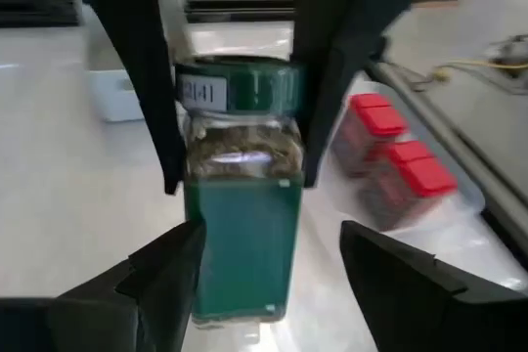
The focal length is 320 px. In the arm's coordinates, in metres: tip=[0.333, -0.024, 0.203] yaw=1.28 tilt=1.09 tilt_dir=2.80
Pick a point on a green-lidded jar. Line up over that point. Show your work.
Green-lidded jar: pixel (240, 91)
Where the gripper would land: (265, 253)
Error right in the picture ≈ -0.015 m
Error up in the picture ≈ 0.024 m
Picture right, in the arm's axes = (cos(yaw), sin(yaw)) = (cos(1.28), sin(1.28)) = (0.287, 0.958)
Picture up, in the arm's axes = (-sin(yaw), cos(yaw)) = (-0.958, 0.287)
Move = error right × picture right + error up × picture up = -0.015 × (0.287, 0.958) + 0.024 × (-0.958, 0.287) = (-0.027, -0.007) m
Target = tip + move = (0.333, -0.024) + (-0.027, -0.007) = (0.306, -0.031) m
Length of the move = √((-0.027)² + (-0.007)²) = 0.028 m
Lined up already (within 0.02 m)? 0.028 ≥ 0.02, so no
